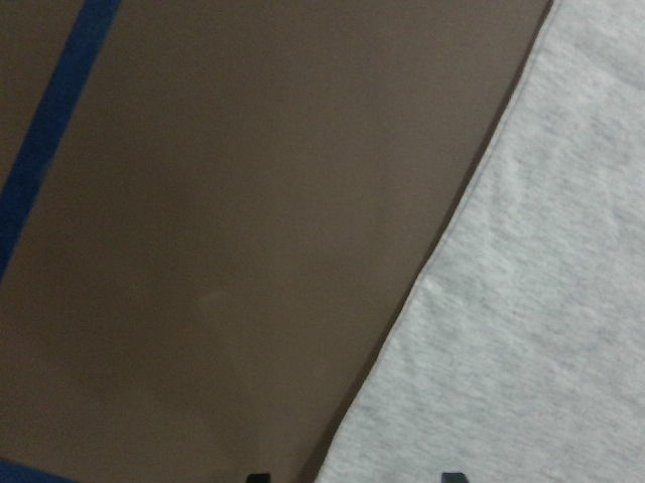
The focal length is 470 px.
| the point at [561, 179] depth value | 17.0 cm. |
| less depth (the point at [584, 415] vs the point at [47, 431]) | The point at [47, 431]. |
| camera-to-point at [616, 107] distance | 17.1 cm. |
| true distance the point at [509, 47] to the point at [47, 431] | 20.1 cm. |
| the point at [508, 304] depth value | 16.9 cm. |
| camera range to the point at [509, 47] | 16.5 cm. |
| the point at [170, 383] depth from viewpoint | 15.3 cm. |
